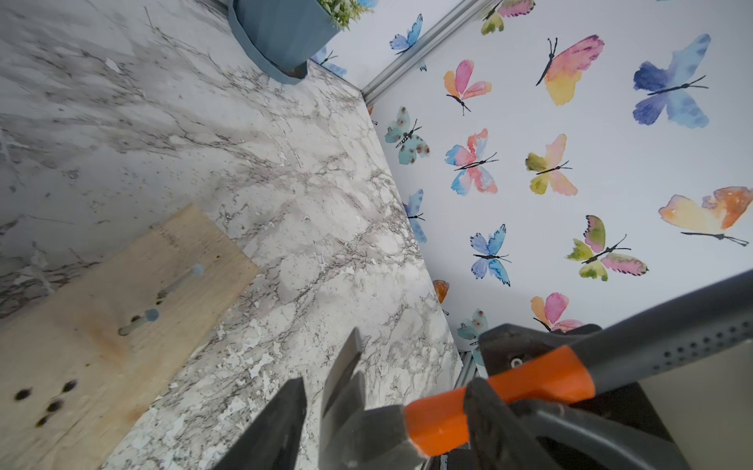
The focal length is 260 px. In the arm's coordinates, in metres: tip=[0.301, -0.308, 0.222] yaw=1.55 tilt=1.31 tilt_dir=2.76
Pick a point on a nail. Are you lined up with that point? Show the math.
Nail: pixel (150, 315)
Going straight down, the gripper lands at: (157, 426)
Error right in the image ~ -0.043 m
Error up in the image ~ 0.054 m
Image right, in the arm's axes = (cos(yaw), sin(yaw)) = (cos(1.55), sin(1.55)) = (0.021, 1.000)
Image up, in the arm's axes = (-sin(yaw), cos(yaw)) = (-1.000, 0.021)
Move = error right * image right + error up * image up = -0.043 * (0.021, 1.000) + 0.054 * (-1.000, 0.021) = (-0.055, -0.042) m
Target = tip + move = (0.301, -0.308) + (-0.055, -0.042) = (0.246, -0.350) m
Distance to move = sqrt((-0.055)**2 + (-0.042)**2) = 0.069 m
Lined up (within 0.02 m)? 0.069 >= 0.02, so no
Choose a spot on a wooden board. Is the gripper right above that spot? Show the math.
Wooden board: pixel (69, 346)
Going straight down, the gripper lands at: (157, 426)
Error right in the image ~ -0.071 m
Error up in the image ~ 0.030 m
Image right, in the arm's axes = (cos(yaw), sin(yaw)) = (cos(1.55), sin(1.55)) = (0.021, 1.000)
Image up, in the arm's axes = (-sin(yaw), cos(yaw)) = (-1.000, 0.021)
Move = error right * image right + error up * image up = -0.071 * (0.021, 1.000) + 0.030 * (-1.000, 0.021) = (-0.031, -0.070) m
Target = tip + move = (0.301, -0.308) + (-0.031, -0.070) = (0.270, -0.378) m
Distance to move = sqrt((-0.031)**2 + (-0.070)**2) = 0.077 m
Lined up (within 0.02 m)? 0.077 >= 0.02, so no
